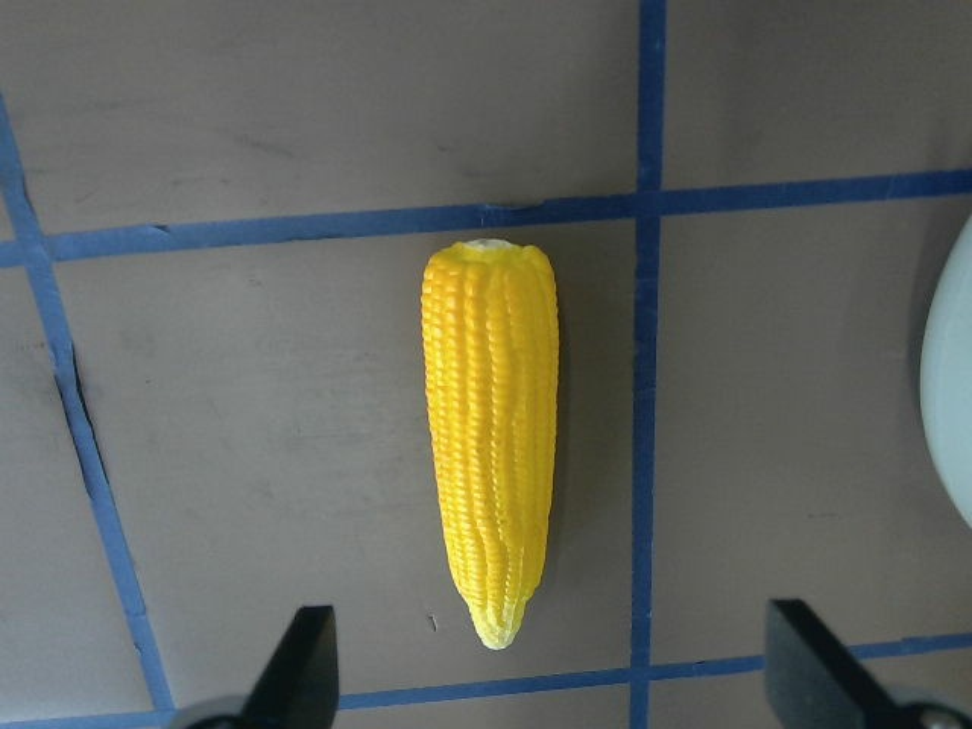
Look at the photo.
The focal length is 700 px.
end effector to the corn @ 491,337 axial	92 mm
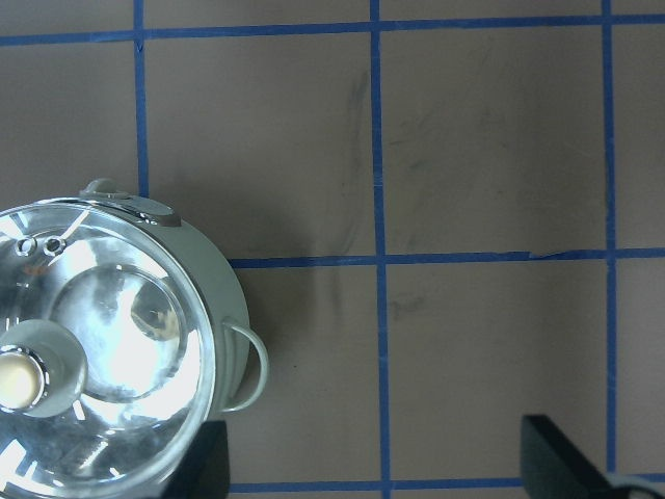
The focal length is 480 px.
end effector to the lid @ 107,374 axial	280 mm
